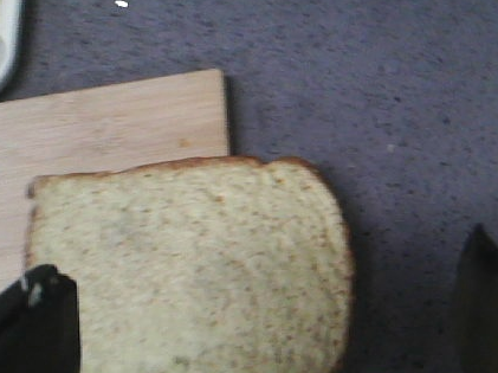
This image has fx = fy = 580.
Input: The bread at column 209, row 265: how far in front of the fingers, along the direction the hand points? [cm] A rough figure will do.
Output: 12
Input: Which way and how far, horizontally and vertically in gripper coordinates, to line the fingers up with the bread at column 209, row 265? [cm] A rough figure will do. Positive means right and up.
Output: (-2, -7)
